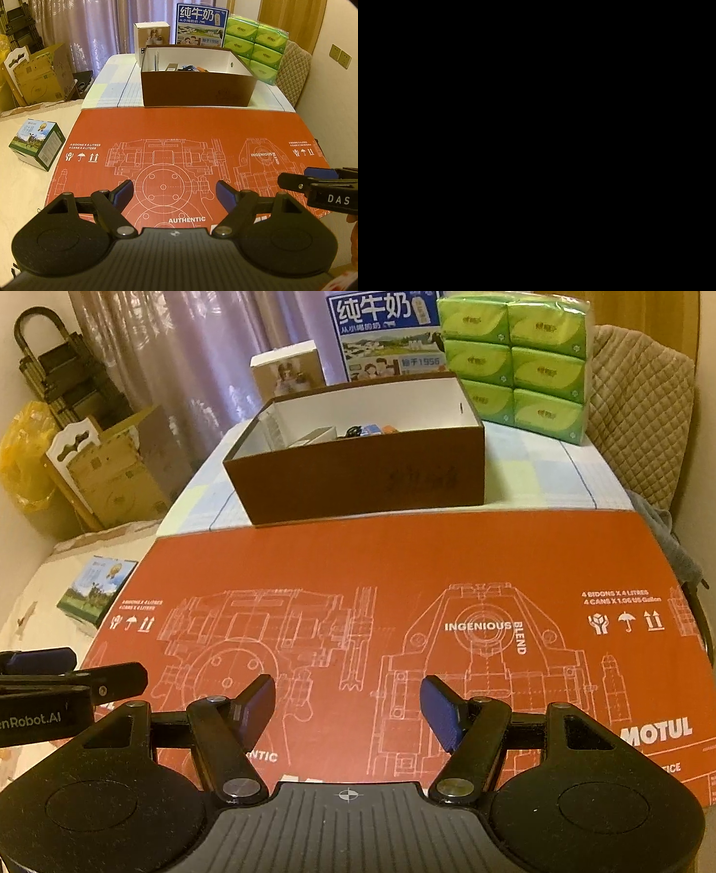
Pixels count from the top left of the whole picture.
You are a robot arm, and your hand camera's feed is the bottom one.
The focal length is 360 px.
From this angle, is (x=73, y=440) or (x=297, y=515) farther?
(x=73, y=440)

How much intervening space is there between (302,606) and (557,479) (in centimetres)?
41.4

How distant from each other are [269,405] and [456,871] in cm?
69.0

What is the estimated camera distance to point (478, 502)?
464 millimetres

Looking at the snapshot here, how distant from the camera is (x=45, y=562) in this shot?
1.26 m

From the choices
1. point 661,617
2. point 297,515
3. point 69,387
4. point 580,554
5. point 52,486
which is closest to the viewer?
point 661,617

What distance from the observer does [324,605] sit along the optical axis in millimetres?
406

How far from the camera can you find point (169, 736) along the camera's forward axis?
0.256ft

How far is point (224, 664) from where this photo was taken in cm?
37.3

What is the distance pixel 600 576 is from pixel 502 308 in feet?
1.45

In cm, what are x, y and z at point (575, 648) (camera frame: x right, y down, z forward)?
(21.1, 6.2, 30.5)

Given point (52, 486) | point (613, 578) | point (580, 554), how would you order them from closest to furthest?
1. point (613, 578)
2. point (580, 554)
3. point (52, 486)

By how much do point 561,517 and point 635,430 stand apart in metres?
0.54

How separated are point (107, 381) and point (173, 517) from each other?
1689mm

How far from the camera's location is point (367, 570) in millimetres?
429

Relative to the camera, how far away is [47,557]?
4.210ft

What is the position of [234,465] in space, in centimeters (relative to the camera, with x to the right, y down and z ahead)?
(-16.3, -15.7, 45.0)

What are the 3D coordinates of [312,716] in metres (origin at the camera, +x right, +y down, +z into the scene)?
(-0.040, 0.122, 0.316)

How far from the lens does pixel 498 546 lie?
41.4cm

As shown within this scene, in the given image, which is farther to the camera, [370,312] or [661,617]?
[370,312]

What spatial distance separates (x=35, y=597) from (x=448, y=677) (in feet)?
5.34

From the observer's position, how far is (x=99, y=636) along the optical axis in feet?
1.45

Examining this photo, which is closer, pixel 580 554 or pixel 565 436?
pixel 580 554
